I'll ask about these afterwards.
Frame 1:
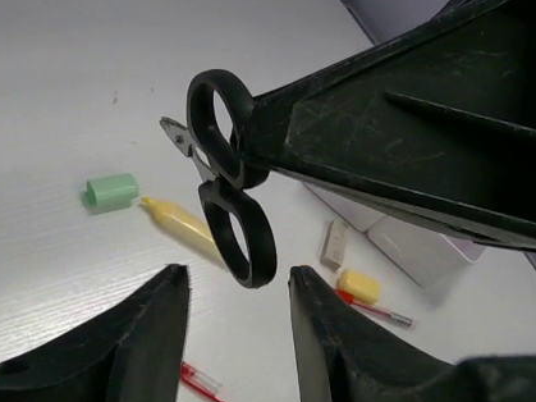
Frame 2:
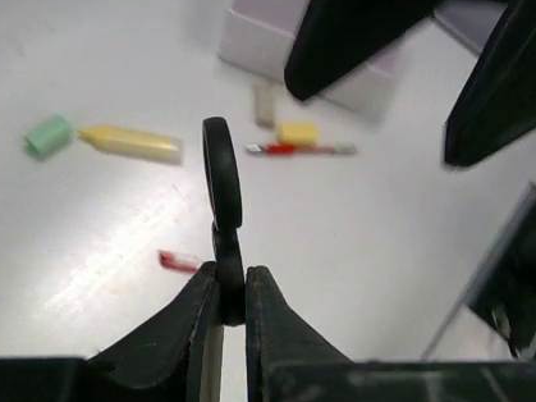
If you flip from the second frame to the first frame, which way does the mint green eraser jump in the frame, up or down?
Down
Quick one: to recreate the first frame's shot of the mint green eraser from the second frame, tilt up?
Yes
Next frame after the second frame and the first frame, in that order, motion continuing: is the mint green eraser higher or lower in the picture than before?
Lower
